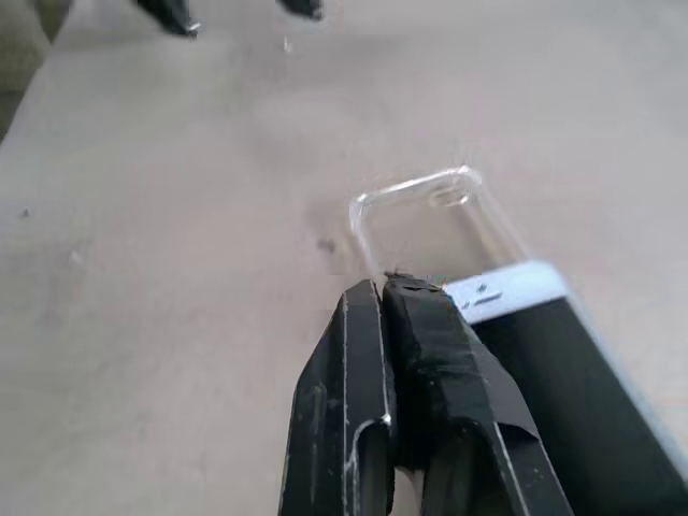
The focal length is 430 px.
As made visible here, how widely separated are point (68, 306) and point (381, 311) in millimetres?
145

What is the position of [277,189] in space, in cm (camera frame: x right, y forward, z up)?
(-2.8, 19.5, 3.1)

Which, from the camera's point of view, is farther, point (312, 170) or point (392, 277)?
point (312, 170)

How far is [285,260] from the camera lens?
174mm

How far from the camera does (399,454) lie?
0.063 meters

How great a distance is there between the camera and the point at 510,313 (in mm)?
134

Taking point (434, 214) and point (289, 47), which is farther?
point (289, 47)

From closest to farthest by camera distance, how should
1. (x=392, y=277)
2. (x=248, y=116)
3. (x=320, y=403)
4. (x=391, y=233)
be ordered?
1. (x=320, y=403)
2. (x=392, y=277)
3. (x=391, y=233)
4. (x=248, y=116)

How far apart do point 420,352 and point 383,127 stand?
168 millimetres

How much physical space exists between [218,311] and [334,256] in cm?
5.1

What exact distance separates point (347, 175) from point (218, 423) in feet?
0.384

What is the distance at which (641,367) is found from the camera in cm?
14.0

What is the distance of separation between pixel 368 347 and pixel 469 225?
4.86 inches

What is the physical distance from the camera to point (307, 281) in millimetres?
169

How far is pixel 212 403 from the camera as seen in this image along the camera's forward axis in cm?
14.3

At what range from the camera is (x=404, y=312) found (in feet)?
0.239

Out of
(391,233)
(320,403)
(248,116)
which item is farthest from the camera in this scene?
(248,116)

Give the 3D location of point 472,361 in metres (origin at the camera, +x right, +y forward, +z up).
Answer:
(0.020, 0.063, -0.015)

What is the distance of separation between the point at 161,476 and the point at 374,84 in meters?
0.204

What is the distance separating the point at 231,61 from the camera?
24.5 cm

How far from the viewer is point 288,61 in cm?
24.4

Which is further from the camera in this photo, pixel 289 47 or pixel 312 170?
pixel 289 47

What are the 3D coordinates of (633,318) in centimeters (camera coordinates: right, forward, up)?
(10.4, 14.8, -2.2)
